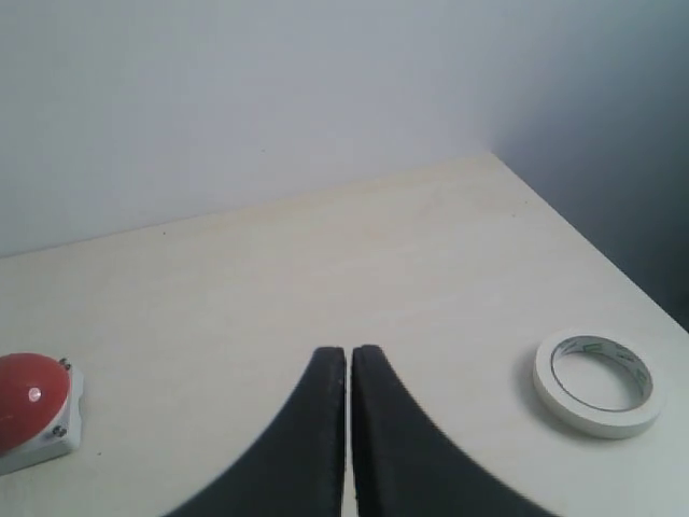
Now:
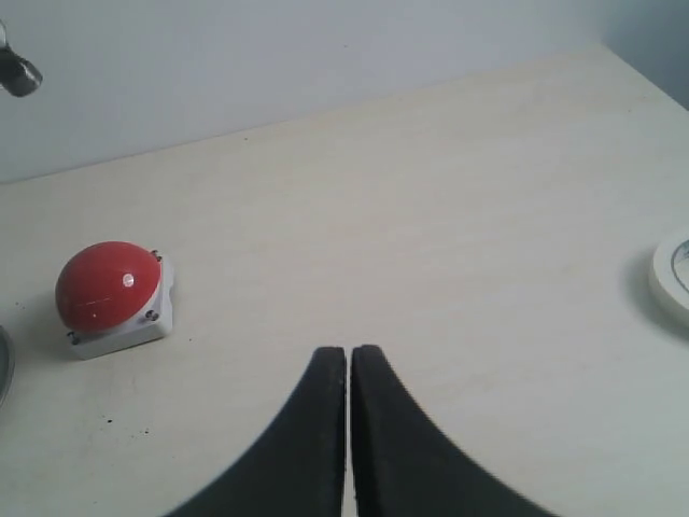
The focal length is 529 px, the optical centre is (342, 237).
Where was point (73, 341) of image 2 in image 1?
out of view
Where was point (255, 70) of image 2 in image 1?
[175, 169]
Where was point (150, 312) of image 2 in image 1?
[57, 428]
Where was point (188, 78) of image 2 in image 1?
[107, 175]
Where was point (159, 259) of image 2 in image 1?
[68, 367]
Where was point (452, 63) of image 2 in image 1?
[362, 165]
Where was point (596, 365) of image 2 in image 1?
[491, 464]
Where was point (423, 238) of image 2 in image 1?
[337, 338]
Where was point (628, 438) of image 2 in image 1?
out of view
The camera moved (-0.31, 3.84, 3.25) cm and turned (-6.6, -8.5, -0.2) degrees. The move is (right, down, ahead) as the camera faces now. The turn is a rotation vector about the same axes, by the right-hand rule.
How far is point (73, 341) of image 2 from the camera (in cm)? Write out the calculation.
In image 1: out of view, so can't triangulate
Depth by eye ≈ 45.5 cm
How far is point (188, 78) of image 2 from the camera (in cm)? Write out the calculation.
In image 1: (107, 175)
Lens distortion: small
Corrected for the turn = (107, 175) rotated by (6.6, 8.5, 0.2) degrees = (193, 116)
Parallax in y = 116 - 78 = 38 px
Pixels from centre = 116 - 237 = -121 px
Depth = (focal length · move down - pixels from centre · move ahead) / parallax = (529 · 3.84 - (-121) · 3.25) / 38 = (2031.36 - (-393.25)) / 38 = 2424.61 / 38 = 63.8 cm
